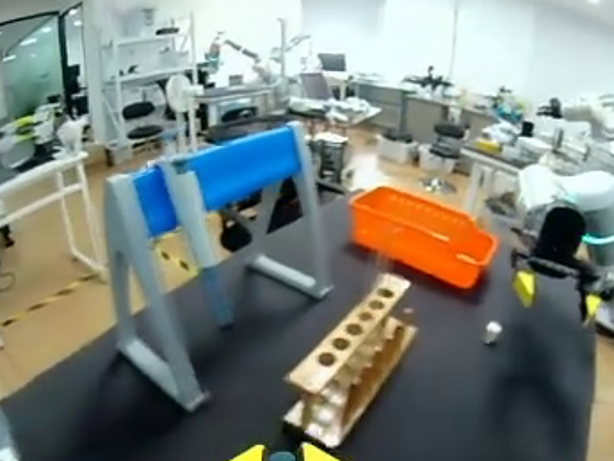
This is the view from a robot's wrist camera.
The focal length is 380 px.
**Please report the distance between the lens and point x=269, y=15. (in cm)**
556.2 centimetres

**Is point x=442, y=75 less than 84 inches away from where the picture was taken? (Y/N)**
N

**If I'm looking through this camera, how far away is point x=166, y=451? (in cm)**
34.5 centimetres

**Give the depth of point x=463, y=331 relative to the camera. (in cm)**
56.1 centimetres

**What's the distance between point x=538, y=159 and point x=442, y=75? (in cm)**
363.7 centimetres

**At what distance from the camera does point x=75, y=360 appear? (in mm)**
448 millimetres

